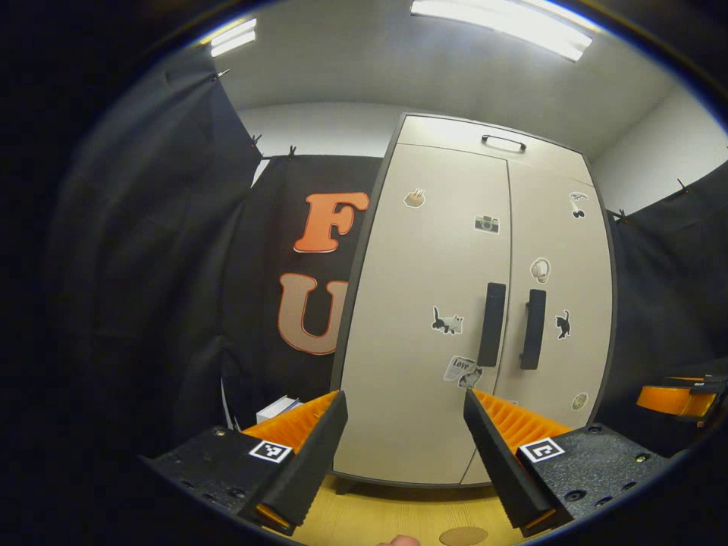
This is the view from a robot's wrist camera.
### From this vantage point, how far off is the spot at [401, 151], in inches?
21.1 inches

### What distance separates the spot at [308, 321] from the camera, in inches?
38.4 inches

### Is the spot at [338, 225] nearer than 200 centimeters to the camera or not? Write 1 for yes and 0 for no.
1

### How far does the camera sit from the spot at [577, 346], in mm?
326 millimeters

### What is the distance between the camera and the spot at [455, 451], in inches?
12.9 inches

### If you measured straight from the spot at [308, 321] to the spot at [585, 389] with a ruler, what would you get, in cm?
97.3 centimeters

